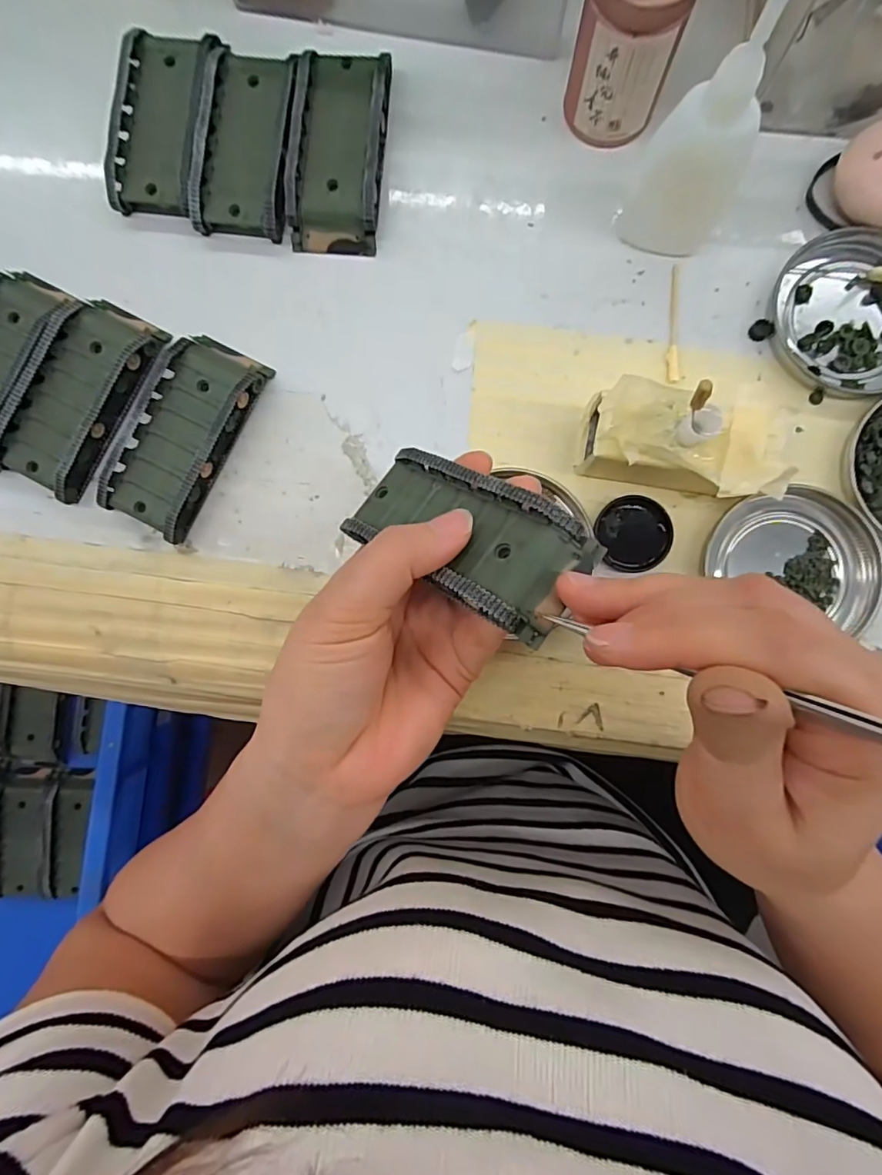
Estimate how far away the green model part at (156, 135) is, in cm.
27.1
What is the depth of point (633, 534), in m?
0.253
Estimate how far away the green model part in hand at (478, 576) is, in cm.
19.8
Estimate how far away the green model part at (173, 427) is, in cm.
26.2
